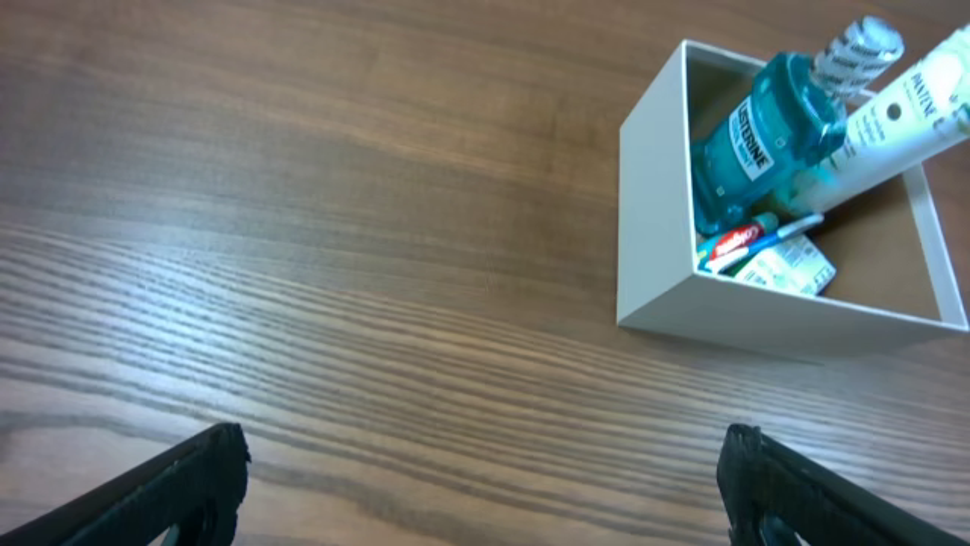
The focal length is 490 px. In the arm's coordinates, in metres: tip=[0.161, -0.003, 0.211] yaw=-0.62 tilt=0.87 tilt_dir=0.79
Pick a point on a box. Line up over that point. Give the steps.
Box: at (890, 282)
Going straight down, the gripper lands at: (412, 470)
Error right in the image: about 0.329 m
Error up in the image: about 0.127 m
Image right, in the arm's axes = (cos(yaw), sin(yaw)) = (cos(-0.62), sin(-0.62)) = (0.814, -0.581)
Image up, in the arm's axes = (-sin(yaw), cos(yaw)) = (0.581, 0.814)
Move = error right * image right + error up * image up = 0.329 * (0.814, -0.581) + 0.127 * (0.581, 0.814) = (0.342, -0.088) m
Goal = tip + move = (0.161, -0.003) + (0.342, -0.088) = (0.503, -0.091) m
Distance to move = sqrt(0.342^2 + (-0.088)^2) = 0.353 m
Lined up before the move (within 0.02 m)? 0.353 >= 0.02, so no
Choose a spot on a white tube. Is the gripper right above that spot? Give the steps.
White tube: at (911, 122)
Going straight down, the gripper lands at: (412, 470)
Error right in the image: about 0.294 m
Error up in the image: about 0.205 m
Image right, in the arm's axes = (cos(yaw), sin(yaw)) = (cos(-0.62), sin(-0.62)) = (0.814, -0.581)
Image up, in the arm's axes = (-sin(yaw), cos(yaw)) = (0.581, 0.814)
Move = error right * image right + error up * image up = 0.294 * (0.814, -0.581) + 0.205 * (0.581, 0.814) = (0.358, -0.004) m
Goal = tip + move = (0.161, -0.003) + (0.358, -0.004) = (0.519, -0.007) m
Distance to move = sqrt(0.358^2 + (-0.004)^2) = 0.358 m
Lined up (within 0.02 m)? 0.358 >= 0.02, so no
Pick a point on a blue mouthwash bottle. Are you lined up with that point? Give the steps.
Blue mouthwash bottle: at (779, 134)
Going straight down, the gripper lands at: (412, 470)
Error right in the image: about 0.212 m
Error up in the image: about 0.198 m
Image right, in the arm's axes = (cos(yaw), sin(yaw)) = (cos(-0.62), sin(-0.62)) = (0.814, -0.581)
Image up, in the arm's axes = (-sin(yaw), cos(yaw)) = (0.581, 0.814)
Move = error right * image right + error up * image up = 0.212 * (0.814, -0.581) + 0.198 * (0.581, 0.814) = (0.288, 0.038) m
Goal = tip + move = (0.161, -0.003) + (0.288, 0.038) = (0.449, 0.035) m
Distance to move = sqrt(0.288^2 + 0.038^2) = 0.290 m
Lined up (within 0.02 m)? 0.290 >= 0.02, so no
